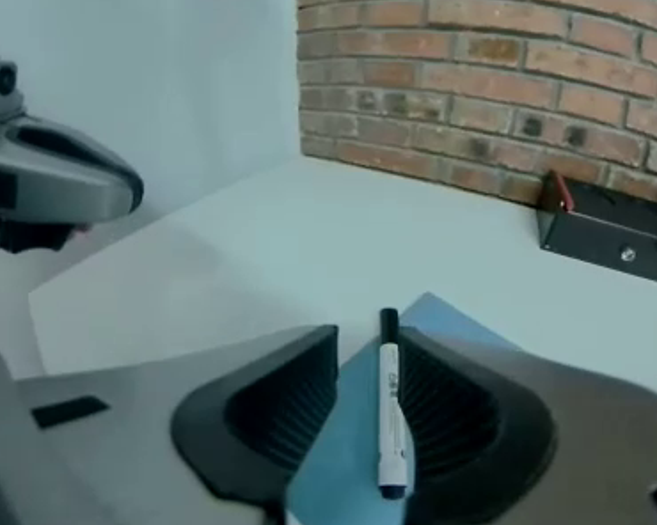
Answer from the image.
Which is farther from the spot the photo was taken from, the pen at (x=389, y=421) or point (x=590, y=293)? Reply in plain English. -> Checking the pen at (x=389, y=421) against point (x=590, y=293), the farther from the camera turns out to be point (x=590, y=293).
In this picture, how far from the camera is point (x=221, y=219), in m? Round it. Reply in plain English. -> Relative to the camera, point (x=221, y=219) sits at a depth of 0.42 meters.
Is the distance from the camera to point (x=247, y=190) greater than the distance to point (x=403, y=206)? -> yes
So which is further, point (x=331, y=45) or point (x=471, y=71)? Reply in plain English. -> Of point (x=331, y=45) and point (x=471, y=71), the one with the larger depth is point (x=331, y=45).
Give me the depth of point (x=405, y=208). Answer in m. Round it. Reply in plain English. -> Point (x=405, y=208) has a depth from the camera of 0.42 meters.
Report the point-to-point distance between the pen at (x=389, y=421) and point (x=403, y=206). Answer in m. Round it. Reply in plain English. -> The Euclidean distance from the pen at (x=389, y=421) to point (x=403, y=206) measures 0.33 meters.
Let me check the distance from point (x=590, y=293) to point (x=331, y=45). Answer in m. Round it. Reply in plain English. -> Taking depth into account, point (x=590, y=293) and point (x=331, y=45) are 0.62 meters apart.
